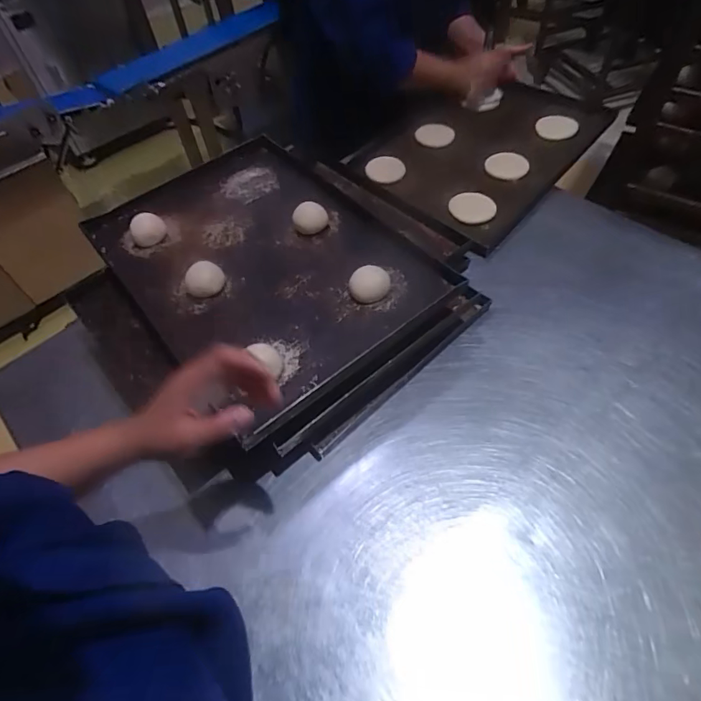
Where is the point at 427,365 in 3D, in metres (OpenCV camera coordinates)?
(0.119, 0.023, 0.731)

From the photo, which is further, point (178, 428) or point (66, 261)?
point (66, 261)

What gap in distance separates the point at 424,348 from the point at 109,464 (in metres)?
0.46

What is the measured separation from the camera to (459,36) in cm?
120.7

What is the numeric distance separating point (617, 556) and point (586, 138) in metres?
0.87

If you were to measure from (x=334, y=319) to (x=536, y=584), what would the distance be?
1.371 feet

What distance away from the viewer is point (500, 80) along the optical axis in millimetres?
1227

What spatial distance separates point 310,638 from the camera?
0.53 m

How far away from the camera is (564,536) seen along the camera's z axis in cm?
57.5

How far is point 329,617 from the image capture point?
1.761 ft

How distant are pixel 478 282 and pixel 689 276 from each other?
0.37 metres

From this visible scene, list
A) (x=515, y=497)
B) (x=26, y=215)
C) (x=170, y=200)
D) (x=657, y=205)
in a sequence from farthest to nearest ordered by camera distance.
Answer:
(x=26, y=215) → (x=657, y=205) → (x=170, y=200) → (x=515, y=497)

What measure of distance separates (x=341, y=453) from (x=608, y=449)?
364 millimetres

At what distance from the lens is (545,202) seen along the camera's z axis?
0.98 meters

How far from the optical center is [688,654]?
504 mm

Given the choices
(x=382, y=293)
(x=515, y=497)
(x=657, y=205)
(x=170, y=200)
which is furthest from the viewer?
(x=657, y=205)

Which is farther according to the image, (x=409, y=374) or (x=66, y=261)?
(x=66, y=261)

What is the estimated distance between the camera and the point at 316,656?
516 millimetres

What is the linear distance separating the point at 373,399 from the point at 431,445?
0.10 metres

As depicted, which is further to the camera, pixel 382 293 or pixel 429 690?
pixel 382 293

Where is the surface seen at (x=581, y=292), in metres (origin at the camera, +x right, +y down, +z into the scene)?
(0.411, -0.103, 0.838)

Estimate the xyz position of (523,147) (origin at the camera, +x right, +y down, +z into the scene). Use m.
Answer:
(0.385, -0.453, 1.049)

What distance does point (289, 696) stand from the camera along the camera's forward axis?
49.9 cm
